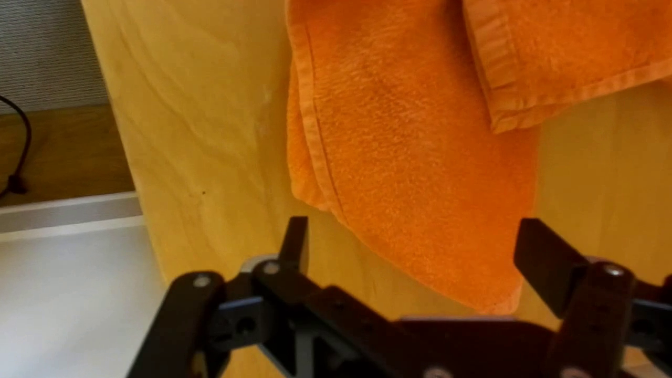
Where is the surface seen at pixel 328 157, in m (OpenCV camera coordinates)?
(-0.005, -0.016, 0.184)

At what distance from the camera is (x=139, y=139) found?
0.644 feet

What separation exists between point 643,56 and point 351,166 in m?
0.127

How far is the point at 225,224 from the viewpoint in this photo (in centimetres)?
21.5

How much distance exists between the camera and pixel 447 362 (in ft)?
0.237

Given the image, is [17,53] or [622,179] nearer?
[622,179]

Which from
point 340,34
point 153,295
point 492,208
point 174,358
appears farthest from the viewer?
point 153,295

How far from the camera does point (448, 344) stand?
0.087m

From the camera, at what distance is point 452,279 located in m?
0.218

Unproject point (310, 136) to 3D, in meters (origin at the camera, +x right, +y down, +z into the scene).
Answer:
(-0.013, -0.025, 0.181)

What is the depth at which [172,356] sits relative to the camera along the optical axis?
3.19 inches

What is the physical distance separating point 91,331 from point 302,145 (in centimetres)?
49.2

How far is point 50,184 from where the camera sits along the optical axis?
955 mm

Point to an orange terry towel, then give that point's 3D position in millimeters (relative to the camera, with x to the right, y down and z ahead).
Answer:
(409, 142), at (33, -23, 180)

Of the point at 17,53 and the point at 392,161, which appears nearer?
the point at 392,161

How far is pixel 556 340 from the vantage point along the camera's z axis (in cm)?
7.7

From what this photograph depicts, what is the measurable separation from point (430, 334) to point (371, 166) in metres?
0.106

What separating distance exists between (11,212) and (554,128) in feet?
3.776
